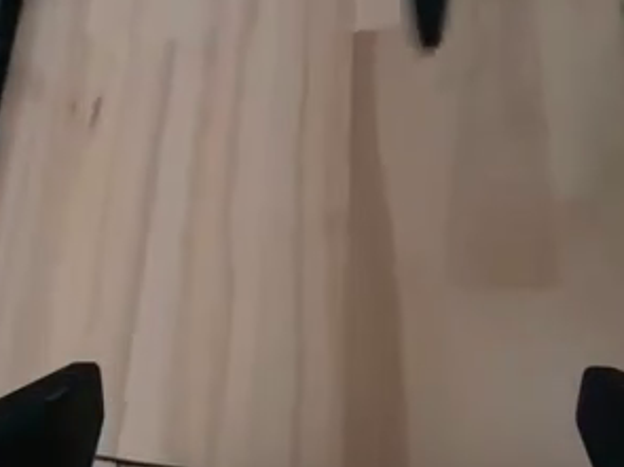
When the spot at pixel (527,326) and the spot at pixel (185,222) are compared by camera distance, the farther is the spot at pixel (185,222).
When the spot at pixel (202,70) and the spot at pixel (551,318) are compared by camera distance, the farther is the spot at pixel (202,70).
When the spot at pixel (345,15) and the spot at pixel (563,41) are compared by camera distance, the farther is the spot at pixel (345,15).
